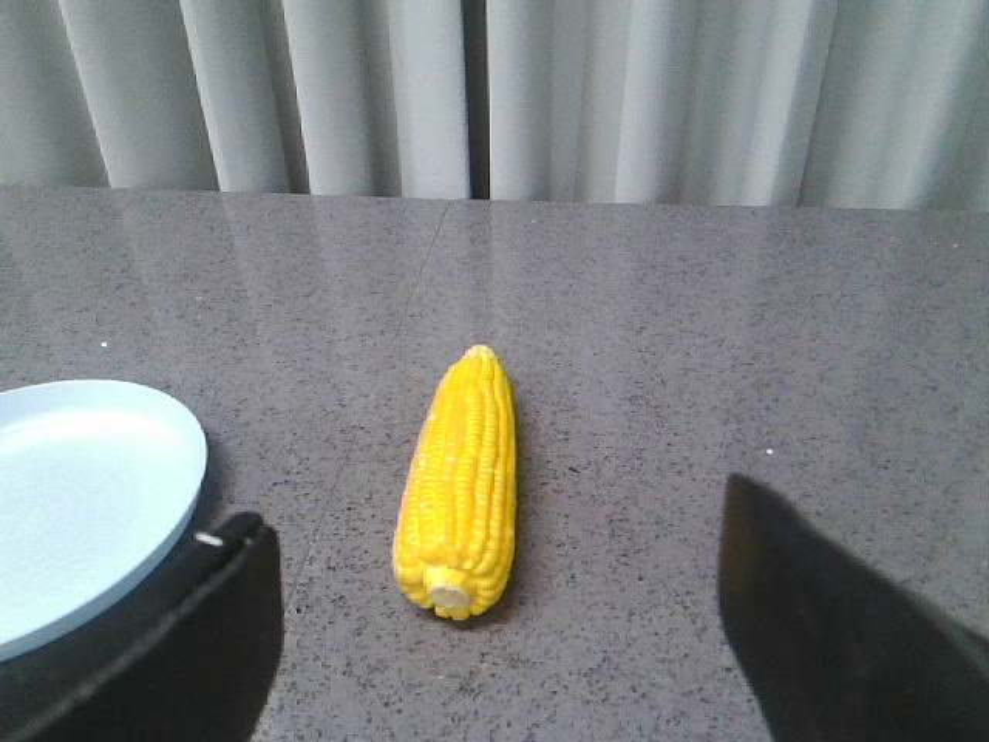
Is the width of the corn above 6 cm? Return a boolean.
False
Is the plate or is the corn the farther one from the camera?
The plate is farther.
